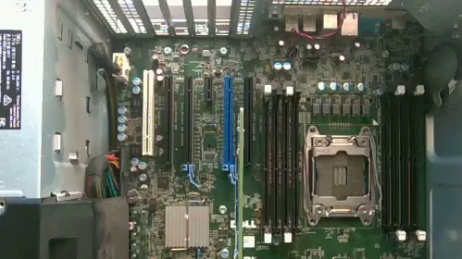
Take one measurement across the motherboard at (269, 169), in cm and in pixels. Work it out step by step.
Physical span ≈ 30.9 cm
Opposite edges: (124, 175), (423, 164)
Apparent span = √((423 − 124)² + (175 − 164)²) = 299 px
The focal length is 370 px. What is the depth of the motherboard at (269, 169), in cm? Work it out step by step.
Depth = focal length × physical span ÷ apparent span = 370 × 30.9 ÷ 299 = 38.2 cm
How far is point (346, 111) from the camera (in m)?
0.381
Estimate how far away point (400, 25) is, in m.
0.377
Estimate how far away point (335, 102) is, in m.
0.382
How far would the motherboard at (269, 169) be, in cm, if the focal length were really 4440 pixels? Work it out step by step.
Depth = focal length × physical span ÷ apparent span = 4440 × 30.9 ÷ 299 = 458.8 cm
